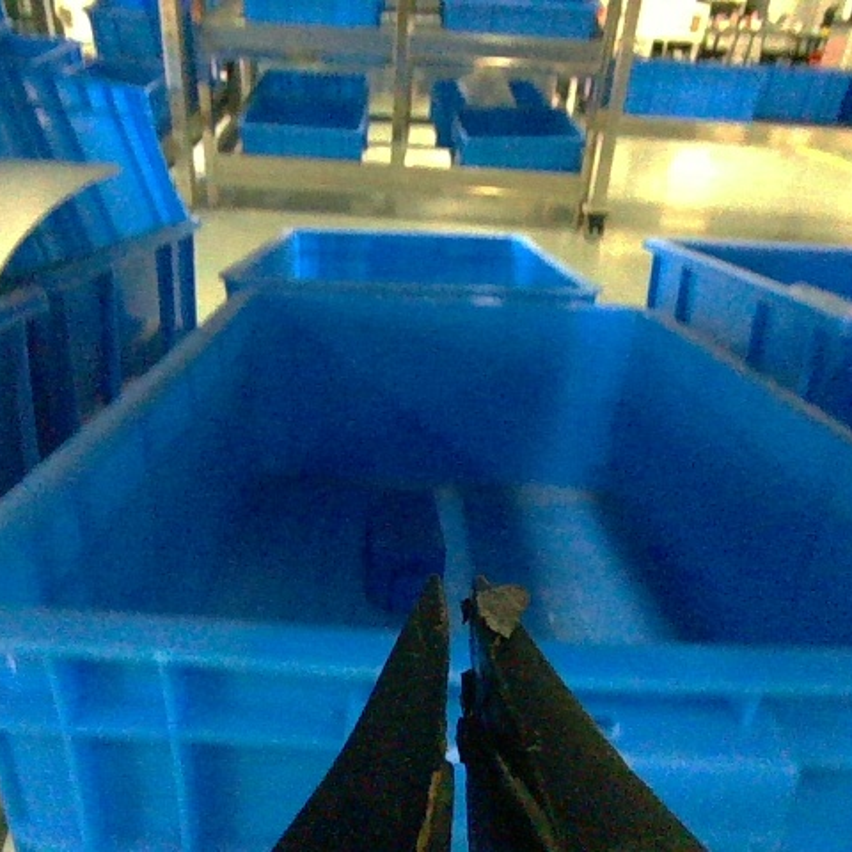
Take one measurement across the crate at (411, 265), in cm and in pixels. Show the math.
Real size: about 31.9 cm
Endpoints: (240, 262), (565, 268)
Size in pixels = sqrt((565 - 240)^2 + (268 - 262)^2) = 325 px
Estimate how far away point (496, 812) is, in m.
0.07
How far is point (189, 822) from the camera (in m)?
0.18
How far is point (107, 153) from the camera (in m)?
0.72
